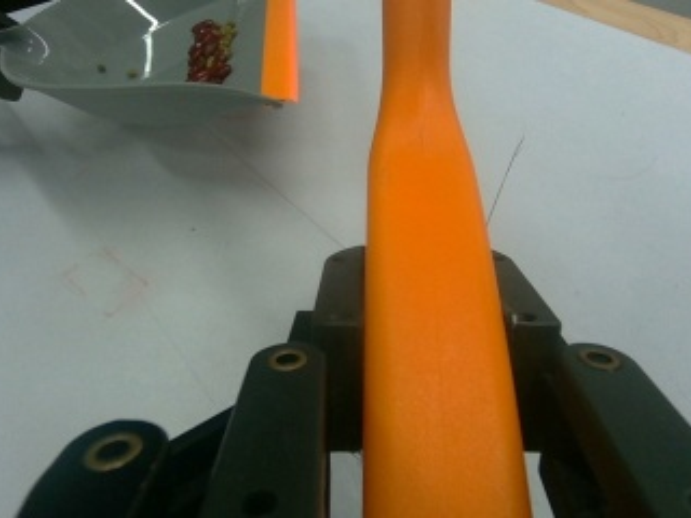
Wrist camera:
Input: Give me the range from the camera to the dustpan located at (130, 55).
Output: 0.308 m.
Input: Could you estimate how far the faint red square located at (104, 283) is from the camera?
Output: 0.240 m.
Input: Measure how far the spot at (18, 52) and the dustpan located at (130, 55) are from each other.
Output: 0.060 m.
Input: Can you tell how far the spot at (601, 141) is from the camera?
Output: 0.275 m.
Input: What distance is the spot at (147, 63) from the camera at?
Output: 0.306 m.
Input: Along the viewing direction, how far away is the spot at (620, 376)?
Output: 0.064 m.
